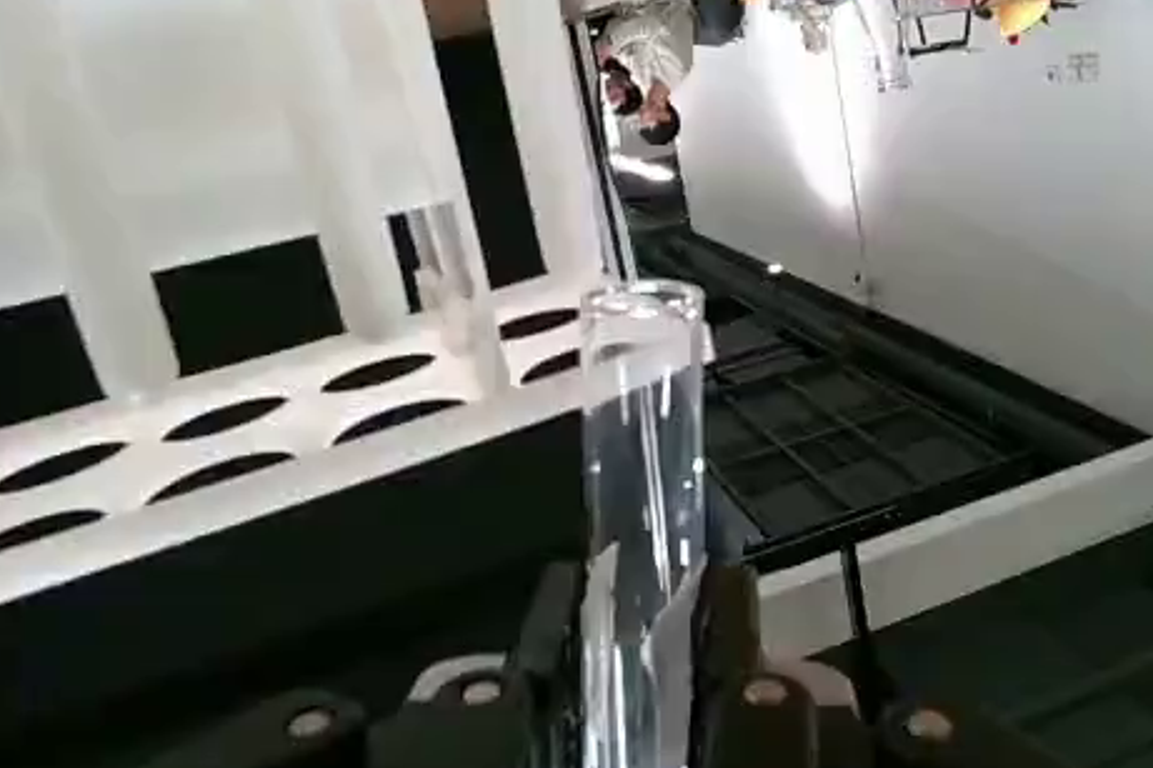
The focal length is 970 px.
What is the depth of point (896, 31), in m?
1.04
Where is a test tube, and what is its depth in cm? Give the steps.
Pixel: (641, 323)
Opposite edges: (588, 583), (698, 582)
Size in the image = sqrt((698 - 588)**2 + (583 - 582)**2) = 110 px
Actual size ~ 1.6 cm
Distance from the camera = focal length * actual size / size in the image = 970 * 1.6 / 110 = 14.1 cm
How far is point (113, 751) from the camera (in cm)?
127.7
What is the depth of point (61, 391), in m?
1.17
